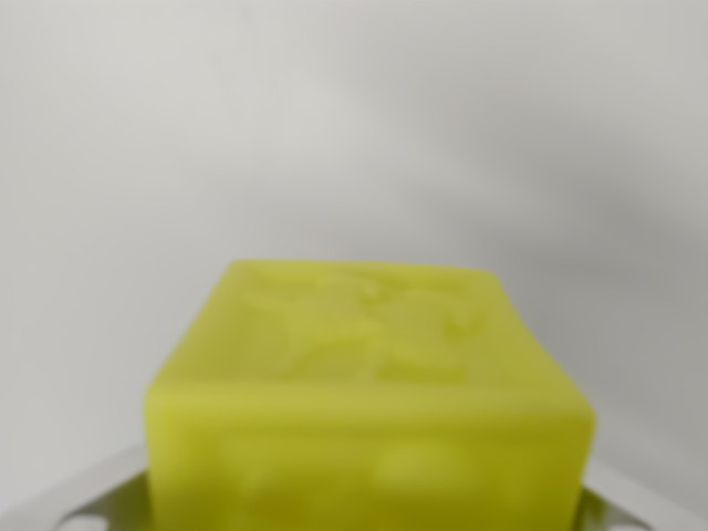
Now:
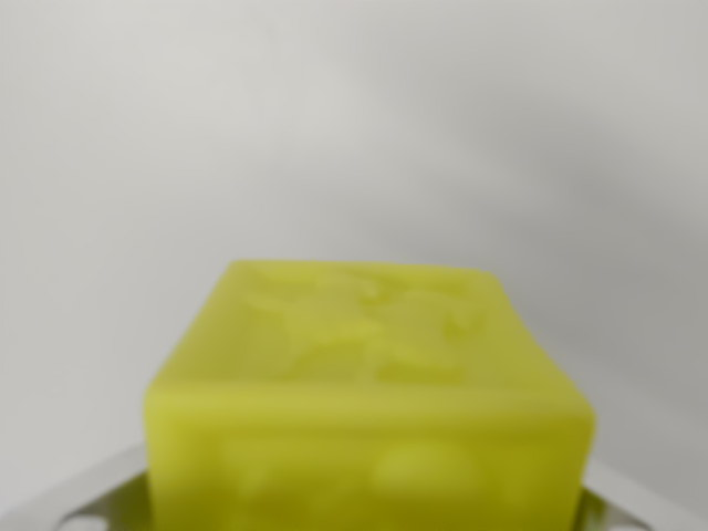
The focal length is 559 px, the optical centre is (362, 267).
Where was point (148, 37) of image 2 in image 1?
[94, 19]
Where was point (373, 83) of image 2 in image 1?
[375, 77]
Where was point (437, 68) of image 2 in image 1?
[455, 58]
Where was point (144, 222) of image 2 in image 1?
[94, 249]
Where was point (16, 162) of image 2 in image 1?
out of view
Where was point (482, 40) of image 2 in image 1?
[512, 23]
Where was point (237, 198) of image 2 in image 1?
[208, 219]
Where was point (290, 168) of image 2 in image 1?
[273, 182]
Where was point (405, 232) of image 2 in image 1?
[414, 260]
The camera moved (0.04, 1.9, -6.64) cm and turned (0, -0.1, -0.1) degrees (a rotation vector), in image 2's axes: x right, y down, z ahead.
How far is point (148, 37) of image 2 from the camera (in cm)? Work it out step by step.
In image 1: (94, 19)
Lens distortion: small
Without the rotation = (94, 19) rotated by (0, 0.1, 0.1) degrees = (96, 19)
Parallax in x = 96 - 148 = -52 px
Pixels from centre = 96 - 362 = -266 px
Depth = (focal length * move right - pixels from centre * move ahead) / parallax = (559 * 0.04 - (-266) * (-6.64)) / (-52) = (22.36 - 1766.24) / (-52) = -1743.88 / (-52) = 33.5 cm
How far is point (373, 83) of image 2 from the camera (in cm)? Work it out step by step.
In image 1: (375, 77)
Lens distortion: small
Without the rotation = (375, 77) rotated by (0, 0.1, 0.1) degrees = (376, 77)
Parallax in y = 77 - 83 = -6 px, too small to triangulate
Estimated depth ≈ 34.0 cm
